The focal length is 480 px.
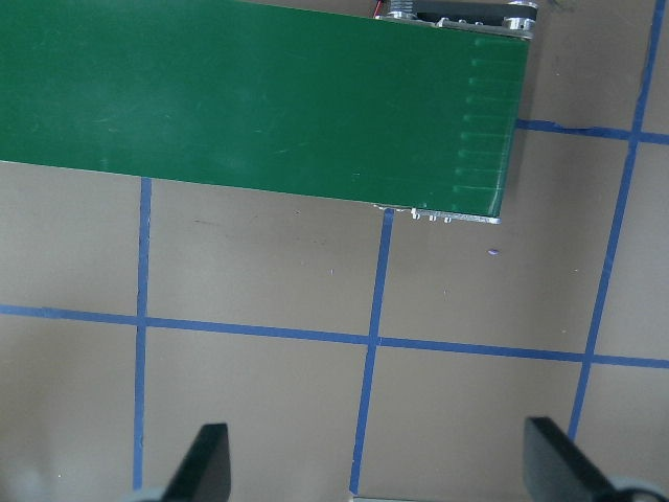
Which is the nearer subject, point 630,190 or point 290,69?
point 290,69

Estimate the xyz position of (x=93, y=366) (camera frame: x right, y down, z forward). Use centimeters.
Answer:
(-26.3, 12.5, 51.8)

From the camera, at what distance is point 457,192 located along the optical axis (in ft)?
1.38

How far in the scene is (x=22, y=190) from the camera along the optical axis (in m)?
0.48

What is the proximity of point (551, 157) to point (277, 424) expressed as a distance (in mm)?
406

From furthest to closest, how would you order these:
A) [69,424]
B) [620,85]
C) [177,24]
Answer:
[69,424]
[620,85]
[177,24]

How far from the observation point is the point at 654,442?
555 mm

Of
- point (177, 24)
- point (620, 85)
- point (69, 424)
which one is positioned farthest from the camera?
point (69, 424)

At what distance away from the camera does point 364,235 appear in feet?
1.63

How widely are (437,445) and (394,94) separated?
1.261 feet

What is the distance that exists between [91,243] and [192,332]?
0.449 ft

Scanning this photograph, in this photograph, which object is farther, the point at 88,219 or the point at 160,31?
the point at 88,219

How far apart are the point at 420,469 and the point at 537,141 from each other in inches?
14.99

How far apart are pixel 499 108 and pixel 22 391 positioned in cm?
56.2

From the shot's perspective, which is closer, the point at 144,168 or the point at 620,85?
the point at 144,168

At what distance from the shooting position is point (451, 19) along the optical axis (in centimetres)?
40.9

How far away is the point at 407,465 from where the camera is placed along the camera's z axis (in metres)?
0.55

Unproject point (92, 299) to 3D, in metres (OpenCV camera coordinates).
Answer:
(-0.257, 0.051, 0.503)

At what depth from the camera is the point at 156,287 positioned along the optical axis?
503 millimetres

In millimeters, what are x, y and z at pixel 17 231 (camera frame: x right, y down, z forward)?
(-325, -19, 487)

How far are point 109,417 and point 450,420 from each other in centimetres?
37.7

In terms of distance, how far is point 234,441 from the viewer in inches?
21.24

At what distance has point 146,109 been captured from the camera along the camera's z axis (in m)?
0.40
